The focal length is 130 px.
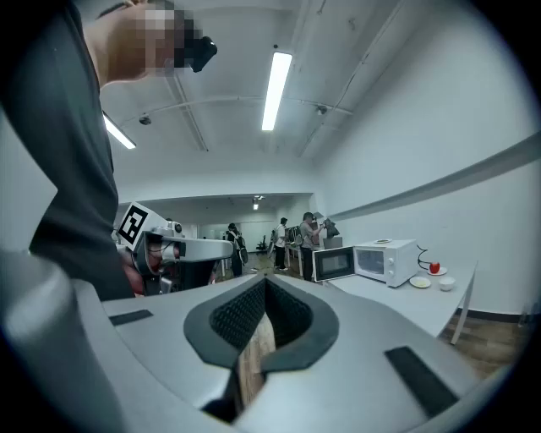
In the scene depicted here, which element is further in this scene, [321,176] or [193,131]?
[321,176]

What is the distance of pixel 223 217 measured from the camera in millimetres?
5254

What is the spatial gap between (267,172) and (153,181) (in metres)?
3.079

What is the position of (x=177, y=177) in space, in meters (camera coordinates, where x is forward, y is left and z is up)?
(2.769, 2.304, 0.929)

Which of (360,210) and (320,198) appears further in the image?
(320,198)

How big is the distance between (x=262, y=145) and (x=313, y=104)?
5.651ft

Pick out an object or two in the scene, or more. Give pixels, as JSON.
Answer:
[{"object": "microwave", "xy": [386, 261]}]

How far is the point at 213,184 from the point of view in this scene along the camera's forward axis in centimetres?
286.6

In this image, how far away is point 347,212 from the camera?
2.414m

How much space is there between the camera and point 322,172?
2926 mm

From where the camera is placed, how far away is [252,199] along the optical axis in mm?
5484

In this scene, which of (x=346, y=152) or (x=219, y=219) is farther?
(x=219, y=219)

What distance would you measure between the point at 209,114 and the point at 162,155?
1997mm

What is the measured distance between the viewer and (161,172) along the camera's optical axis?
272.0 cm

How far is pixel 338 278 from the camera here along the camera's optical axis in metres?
0.913

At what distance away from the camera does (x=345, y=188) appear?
2235mm

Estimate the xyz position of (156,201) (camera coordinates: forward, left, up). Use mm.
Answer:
(2753, 2990, 325)

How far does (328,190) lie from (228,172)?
2.413 meters
